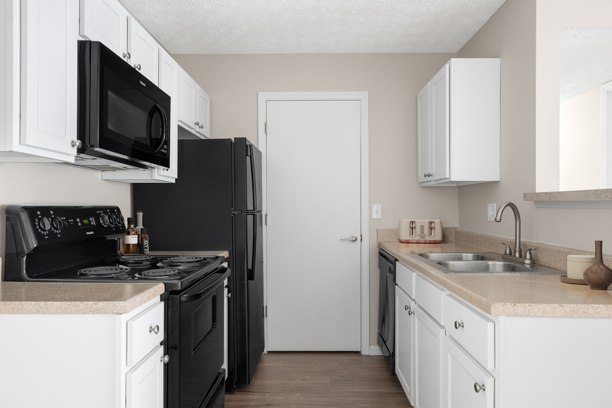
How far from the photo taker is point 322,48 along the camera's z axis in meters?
3.12

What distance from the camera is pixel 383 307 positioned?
292 centimetres

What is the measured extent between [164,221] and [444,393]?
1.83 metres

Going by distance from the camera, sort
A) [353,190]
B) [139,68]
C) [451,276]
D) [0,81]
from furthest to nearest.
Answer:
[353,190], [139,68], [451,276], [0,81]

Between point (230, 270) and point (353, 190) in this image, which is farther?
point (353, 190)

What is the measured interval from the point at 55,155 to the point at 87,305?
1.77 ft

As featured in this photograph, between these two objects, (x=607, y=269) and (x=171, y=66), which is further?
(x=171, y=66)

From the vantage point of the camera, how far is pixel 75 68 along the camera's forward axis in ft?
4.71

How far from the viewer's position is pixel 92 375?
1210 millimetres

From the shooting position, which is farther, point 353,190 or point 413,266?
point 353,190

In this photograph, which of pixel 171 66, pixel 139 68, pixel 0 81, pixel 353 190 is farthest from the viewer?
pixel 353 190

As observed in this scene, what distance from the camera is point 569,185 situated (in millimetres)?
3228

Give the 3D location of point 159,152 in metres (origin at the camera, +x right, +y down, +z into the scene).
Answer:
(-0.74, -0.26, 1.98)

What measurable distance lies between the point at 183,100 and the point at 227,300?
1308 mm

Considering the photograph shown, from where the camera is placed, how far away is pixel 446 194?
3.24 m

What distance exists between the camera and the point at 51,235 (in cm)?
165

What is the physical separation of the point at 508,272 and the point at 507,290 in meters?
0.77

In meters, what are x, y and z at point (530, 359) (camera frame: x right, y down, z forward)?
(0.67, 0.47, 1.18)

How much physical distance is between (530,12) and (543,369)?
72.4 inches

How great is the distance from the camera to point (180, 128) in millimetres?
2655

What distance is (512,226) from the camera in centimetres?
232

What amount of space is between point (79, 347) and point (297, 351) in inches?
88.9

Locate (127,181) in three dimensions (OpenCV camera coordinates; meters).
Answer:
(-1.06, -0.13, 2.33)
